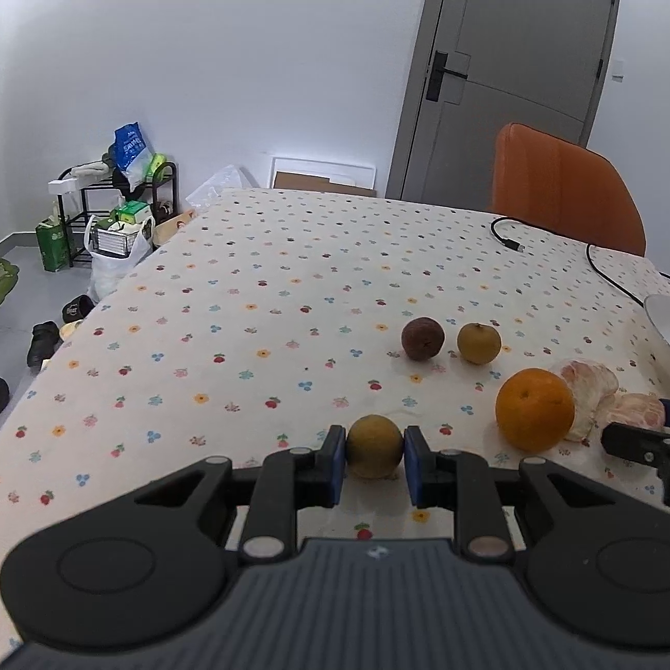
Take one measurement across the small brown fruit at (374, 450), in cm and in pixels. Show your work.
Actual span ≈ 2.6 cm
Edge pixels: (374, 414), (374, 479)
Span in the image = 479 − 414 = 65 px
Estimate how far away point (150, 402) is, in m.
0.170
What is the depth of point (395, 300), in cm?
28.8
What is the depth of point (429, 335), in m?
0.226
